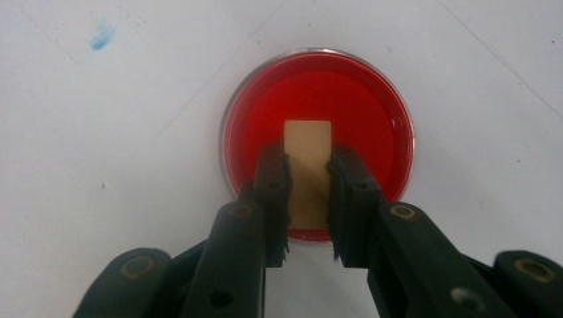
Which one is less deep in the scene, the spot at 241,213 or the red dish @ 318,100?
the spot at 241,213
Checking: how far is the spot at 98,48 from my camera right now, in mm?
124 millimeters
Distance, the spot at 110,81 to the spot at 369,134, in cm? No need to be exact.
11 centimeters
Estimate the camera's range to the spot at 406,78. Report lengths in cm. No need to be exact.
13 centimeters
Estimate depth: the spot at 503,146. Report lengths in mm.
136 millimeters
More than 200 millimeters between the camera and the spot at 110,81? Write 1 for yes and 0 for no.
0
